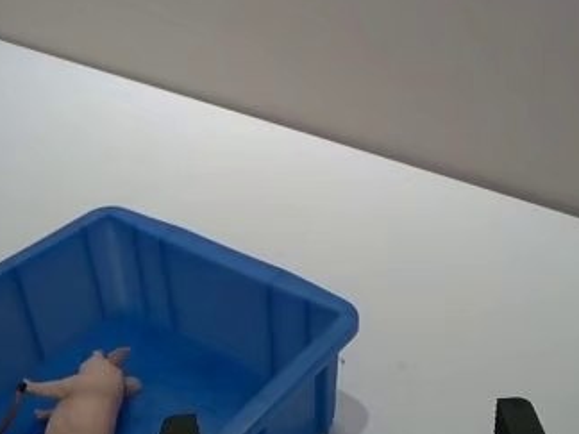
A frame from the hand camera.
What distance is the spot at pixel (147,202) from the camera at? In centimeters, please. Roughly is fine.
56 centimeters

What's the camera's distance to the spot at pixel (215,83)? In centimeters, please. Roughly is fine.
70 centimeters

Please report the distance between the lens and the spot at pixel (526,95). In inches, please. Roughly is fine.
20 inches

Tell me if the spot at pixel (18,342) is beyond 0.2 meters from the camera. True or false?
true

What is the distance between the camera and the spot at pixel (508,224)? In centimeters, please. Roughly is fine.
52 centimeters

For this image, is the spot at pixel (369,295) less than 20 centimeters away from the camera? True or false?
false

